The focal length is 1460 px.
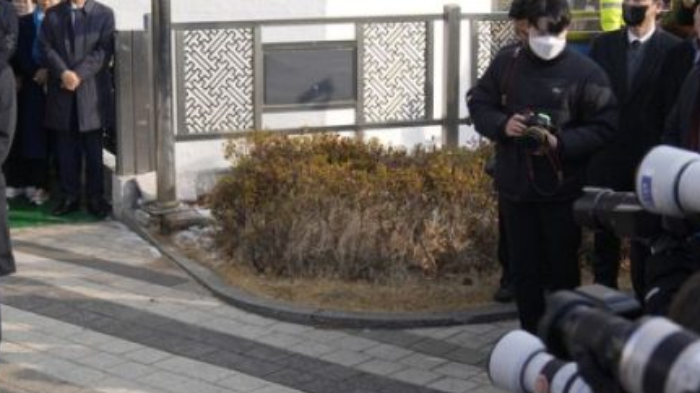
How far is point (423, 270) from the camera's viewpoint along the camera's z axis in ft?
30.3

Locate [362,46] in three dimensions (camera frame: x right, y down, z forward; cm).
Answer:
(10, -119, 1161)

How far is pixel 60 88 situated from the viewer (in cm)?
1127

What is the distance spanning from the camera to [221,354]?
7.82 meters

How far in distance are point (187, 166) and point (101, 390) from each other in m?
4.61

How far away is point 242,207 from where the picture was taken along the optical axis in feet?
32.3

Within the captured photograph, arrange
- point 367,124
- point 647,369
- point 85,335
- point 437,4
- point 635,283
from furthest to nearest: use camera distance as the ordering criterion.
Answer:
point 437,4, point 367,124, point 85,335, point 635,283, point 647,369

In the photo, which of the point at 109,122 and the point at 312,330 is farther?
the point at 109,122

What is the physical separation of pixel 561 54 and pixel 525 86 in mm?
248

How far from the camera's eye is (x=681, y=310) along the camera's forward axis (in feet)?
7.79

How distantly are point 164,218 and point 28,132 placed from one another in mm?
1652

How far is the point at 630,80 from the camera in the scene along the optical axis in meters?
7.85

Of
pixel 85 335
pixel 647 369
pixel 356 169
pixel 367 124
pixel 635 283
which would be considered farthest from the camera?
pixel 367 124

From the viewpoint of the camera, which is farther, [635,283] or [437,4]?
[437,4]

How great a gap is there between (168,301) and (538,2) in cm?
307

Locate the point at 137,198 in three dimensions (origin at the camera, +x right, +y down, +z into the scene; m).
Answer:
(-1.63, 0.02, 11.26)

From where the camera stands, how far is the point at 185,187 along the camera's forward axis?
11505 mm

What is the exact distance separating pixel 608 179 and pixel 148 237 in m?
4.01

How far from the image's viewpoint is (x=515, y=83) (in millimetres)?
7553

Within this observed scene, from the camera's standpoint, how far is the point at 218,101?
11.2m

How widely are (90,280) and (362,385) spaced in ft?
9.36

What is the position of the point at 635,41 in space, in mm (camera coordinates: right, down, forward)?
(1561, -847, 7971)

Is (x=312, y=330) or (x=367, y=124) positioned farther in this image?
(x=367, y=124)
